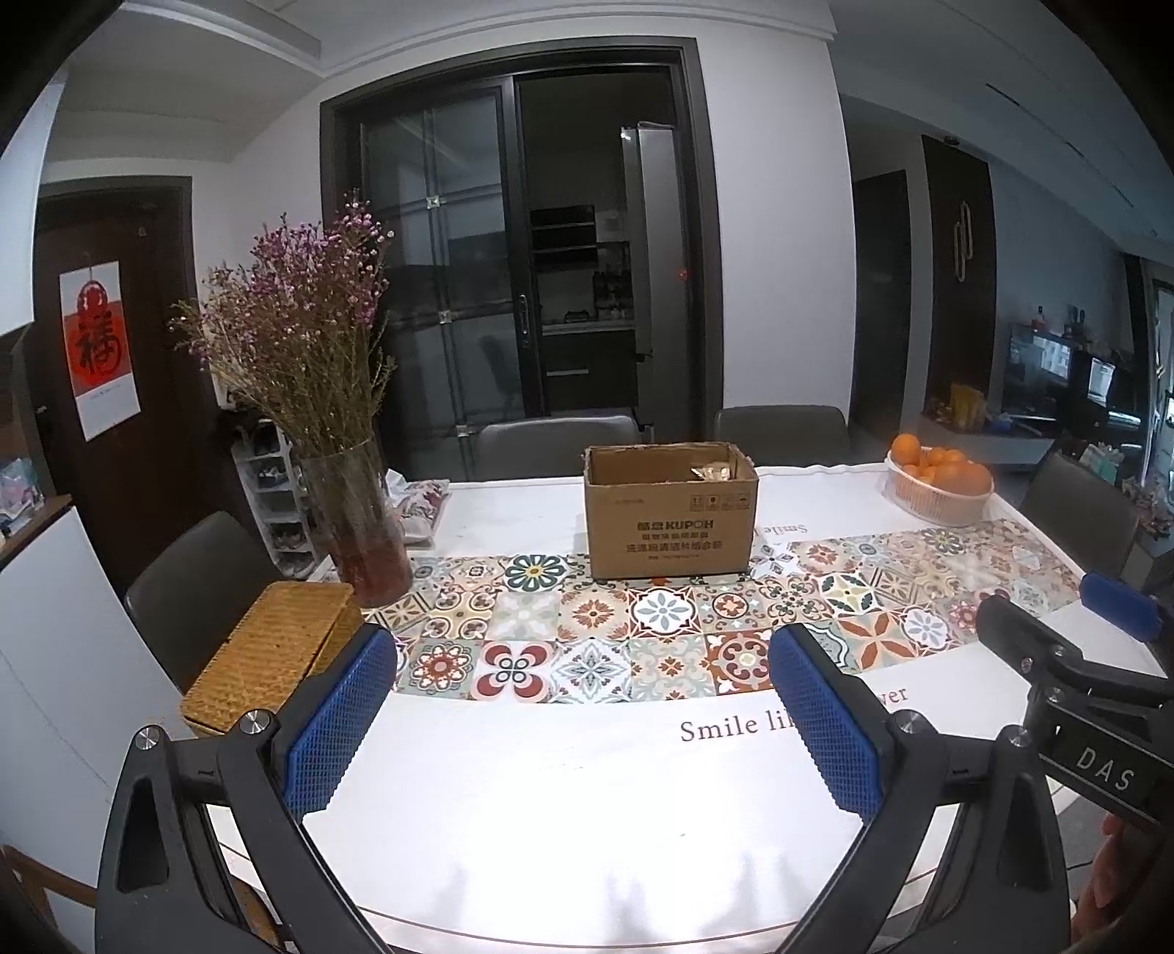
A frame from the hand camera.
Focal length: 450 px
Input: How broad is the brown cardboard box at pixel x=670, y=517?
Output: 23.1 centimeters.
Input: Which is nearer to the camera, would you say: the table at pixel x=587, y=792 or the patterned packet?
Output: The table.
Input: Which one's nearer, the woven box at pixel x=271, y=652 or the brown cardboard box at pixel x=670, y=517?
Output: The woven box.
